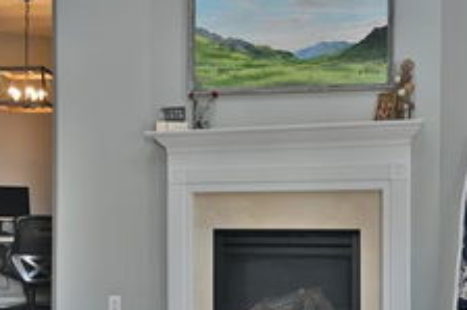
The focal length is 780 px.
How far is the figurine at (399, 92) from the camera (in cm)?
452.0
